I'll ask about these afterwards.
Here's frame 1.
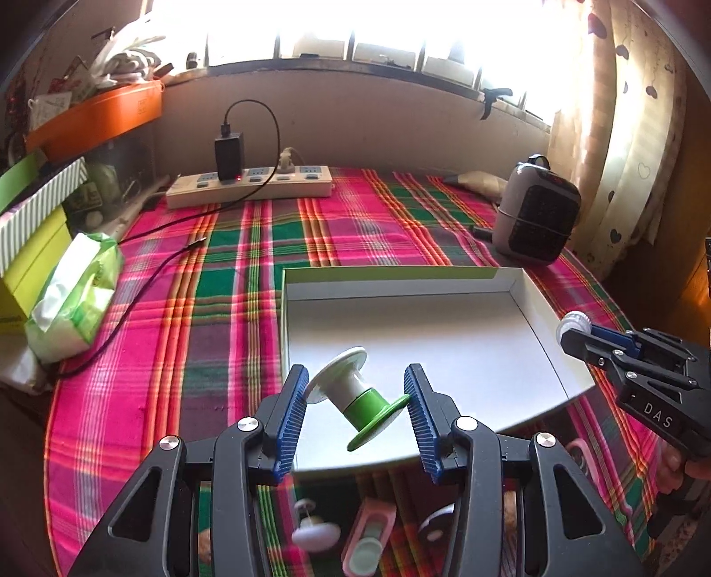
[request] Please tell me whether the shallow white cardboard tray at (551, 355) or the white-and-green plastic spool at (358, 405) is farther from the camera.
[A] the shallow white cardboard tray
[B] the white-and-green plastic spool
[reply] A
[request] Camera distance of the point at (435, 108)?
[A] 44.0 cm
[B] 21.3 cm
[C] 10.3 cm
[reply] A
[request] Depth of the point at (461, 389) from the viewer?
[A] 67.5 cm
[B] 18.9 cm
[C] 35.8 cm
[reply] B
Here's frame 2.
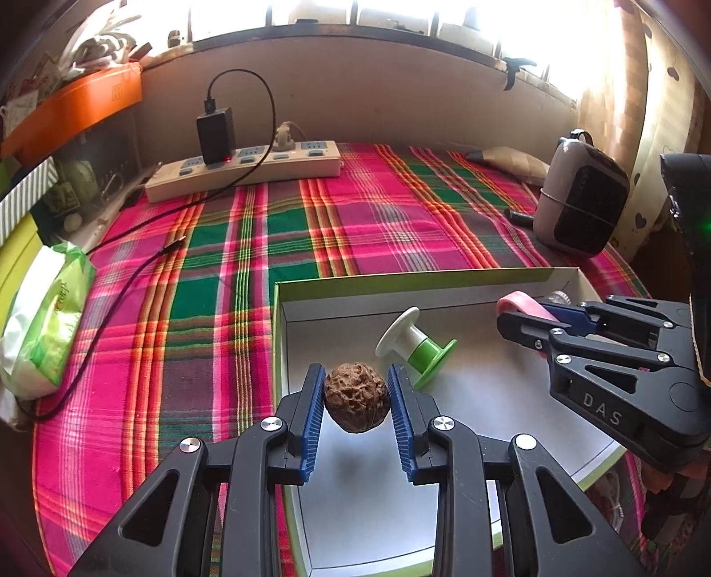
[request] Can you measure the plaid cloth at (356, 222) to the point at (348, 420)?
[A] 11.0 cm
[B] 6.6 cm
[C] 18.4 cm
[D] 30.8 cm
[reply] C
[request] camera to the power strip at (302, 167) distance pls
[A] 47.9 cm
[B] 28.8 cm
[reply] B
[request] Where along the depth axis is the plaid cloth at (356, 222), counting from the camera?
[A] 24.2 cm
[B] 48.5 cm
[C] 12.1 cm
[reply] A
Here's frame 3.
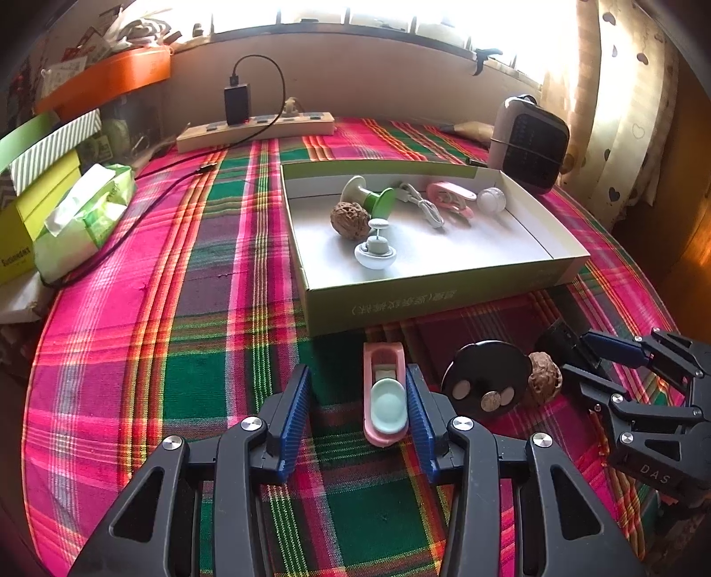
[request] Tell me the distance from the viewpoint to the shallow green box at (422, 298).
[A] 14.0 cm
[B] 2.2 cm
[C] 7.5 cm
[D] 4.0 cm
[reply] A
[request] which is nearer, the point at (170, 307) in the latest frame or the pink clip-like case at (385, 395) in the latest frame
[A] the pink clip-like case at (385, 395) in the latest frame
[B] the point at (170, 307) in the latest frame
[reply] A
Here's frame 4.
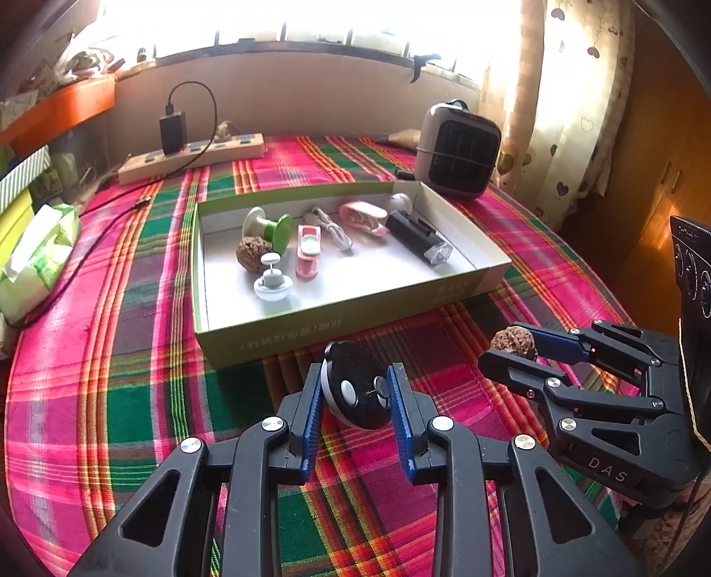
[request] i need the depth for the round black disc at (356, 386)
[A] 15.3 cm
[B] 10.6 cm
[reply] B
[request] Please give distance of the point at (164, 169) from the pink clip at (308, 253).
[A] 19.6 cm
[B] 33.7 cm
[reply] B
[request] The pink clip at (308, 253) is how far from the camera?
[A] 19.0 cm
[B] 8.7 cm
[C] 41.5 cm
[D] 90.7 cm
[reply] A
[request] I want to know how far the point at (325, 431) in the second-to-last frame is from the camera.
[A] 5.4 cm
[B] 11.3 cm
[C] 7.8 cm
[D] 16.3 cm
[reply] B
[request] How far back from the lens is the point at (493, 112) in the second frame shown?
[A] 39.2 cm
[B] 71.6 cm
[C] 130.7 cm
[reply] A
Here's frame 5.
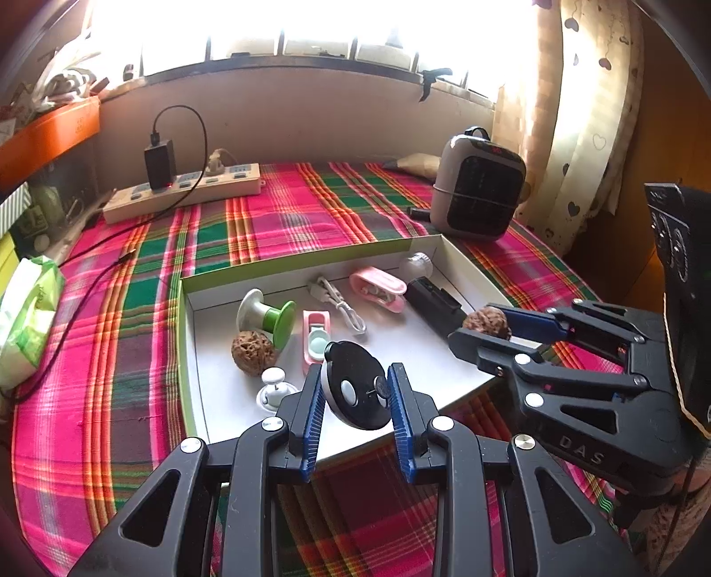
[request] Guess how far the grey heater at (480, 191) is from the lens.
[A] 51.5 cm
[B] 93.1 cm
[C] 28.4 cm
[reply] C
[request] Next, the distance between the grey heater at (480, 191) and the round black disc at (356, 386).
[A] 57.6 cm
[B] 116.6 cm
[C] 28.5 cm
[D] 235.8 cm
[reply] C
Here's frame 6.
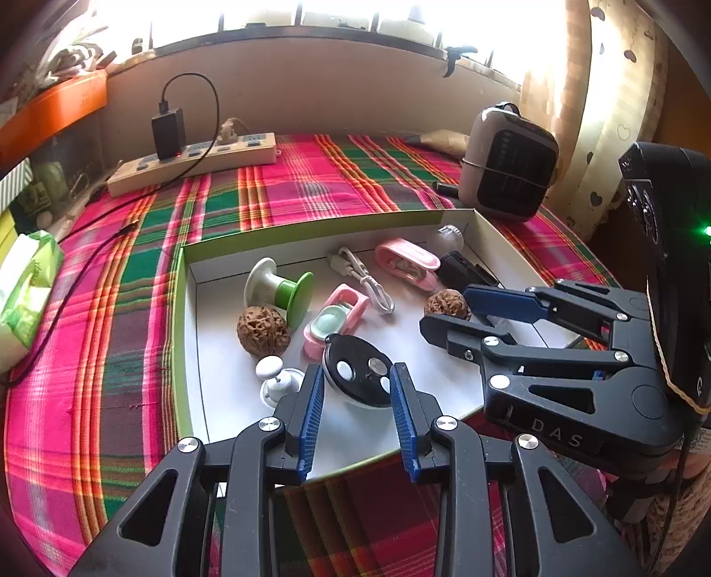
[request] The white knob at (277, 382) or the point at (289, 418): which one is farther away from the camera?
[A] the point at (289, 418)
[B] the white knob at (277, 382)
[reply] B
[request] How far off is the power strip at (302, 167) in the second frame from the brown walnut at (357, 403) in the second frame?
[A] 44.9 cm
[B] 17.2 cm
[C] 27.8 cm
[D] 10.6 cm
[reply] C
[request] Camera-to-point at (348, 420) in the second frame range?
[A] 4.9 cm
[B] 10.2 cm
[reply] B
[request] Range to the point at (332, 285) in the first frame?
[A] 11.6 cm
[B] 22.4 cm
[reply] B
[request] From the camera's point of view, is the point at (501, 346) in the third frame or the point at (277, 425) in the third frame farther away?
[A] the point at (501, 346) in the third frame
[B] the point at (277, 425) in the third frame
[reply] A
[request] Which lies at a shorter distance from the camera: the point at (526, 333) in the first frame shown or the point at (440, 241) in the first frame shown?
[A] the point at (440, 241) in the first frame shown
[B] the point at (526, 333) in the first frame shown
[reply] B
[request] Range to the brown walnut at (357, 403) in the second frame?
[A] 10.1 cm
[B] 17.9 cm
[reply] A
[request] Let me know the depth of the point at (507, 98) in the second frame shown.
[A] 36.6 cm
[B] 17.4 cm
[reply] A
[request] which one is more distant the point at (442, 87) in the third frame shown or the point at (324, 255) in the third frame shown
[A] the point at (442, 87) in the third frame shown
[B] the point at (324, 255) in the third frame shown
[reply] A
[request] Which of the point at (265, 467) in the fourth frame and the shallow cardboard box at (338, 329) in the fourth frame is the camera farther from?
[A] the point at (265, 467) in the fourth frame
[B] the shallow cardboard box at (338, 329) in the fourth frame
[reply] B
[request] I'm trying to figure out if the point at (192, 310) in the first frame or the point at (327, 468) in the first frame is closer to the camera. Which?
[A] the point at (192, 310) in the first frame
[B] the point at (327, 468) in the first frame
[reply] B
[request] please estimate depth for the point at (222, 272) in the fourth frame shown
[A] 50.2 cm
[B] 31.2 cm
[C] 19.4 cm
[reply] C
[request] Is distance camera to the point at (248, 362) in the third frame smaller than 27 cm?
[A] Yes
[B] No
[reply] A
